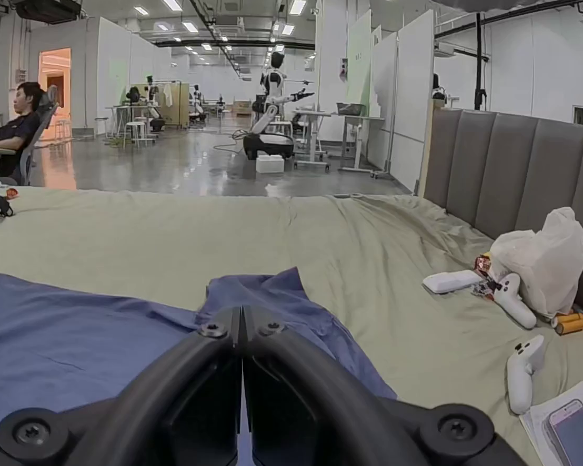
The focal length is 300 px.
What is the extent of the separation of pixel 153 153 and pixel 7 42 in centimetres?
518.5

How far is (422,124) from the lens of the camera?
8.227 ft

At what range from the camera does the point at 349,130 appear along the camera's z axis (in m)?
4.92

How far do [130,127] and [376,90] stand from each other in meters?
4.47

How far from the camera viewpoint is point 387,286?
0.56 meters

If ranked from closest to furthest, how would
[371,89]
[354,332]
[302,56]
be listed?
[354,332]
[371,89]
[302,56]

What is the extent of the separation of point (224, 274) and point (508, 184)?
0.74 metres

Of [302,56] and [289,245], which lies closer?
[289,245]

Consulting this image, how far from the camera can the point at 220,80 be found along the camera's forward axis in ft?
20.53

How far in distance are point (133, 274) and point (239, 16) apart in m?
7.75

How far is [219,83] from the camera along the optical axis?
20.576ft

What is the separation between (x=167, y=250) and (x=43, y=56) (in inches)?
310.77

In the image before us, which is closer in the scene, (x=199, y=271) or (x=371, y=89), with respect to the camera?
(x=199, y=271)

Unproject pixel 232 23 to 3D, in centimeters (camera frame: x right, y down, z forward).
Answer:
(-131.7, -503.7, 589.4)

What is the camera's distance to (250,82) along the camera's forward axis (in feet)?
20.63

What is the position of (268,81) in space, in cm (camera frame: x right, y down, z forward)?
(-27.7, -201.3, 363.8)

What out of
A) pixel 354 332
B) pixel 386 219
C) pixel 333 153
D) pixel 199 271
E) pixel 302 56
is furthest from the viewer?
pixel 302 56

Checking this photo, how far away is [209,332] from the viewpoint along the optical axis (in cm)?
8.5

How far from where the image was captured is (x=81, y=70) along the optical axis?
15.814 feet

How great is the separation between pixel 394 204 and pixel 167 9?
7784 millimetres

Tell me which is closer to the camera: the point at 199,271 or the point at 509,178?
the point at 199,271

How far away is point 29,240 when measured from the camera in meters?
0.54

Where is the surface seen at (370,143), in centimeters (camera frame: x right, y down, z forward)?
(117.2, -126.3, 414.5)
